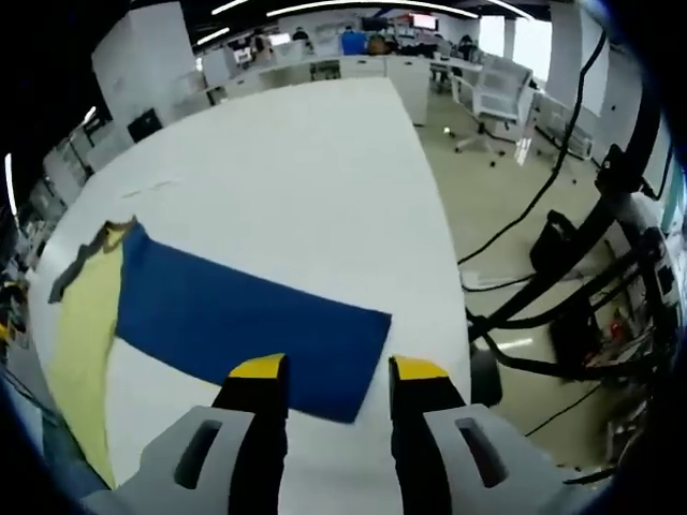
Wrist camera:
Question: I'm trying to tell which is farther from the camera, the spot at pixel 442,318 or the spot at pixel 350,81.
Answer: The spot at pixel 350,81

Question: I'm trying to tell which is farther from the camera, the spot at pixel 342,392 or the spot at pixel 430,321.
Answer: The spot at pixel 430,321

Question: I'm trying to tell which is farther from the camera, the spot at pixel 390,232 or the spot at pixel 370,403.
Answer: The spot at pixel 390,232

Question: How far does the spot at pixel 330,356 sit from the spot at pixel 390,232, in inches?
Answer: 5.0 inches

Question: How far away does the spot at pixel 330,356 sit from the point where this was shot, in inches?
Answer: 6.0 inches

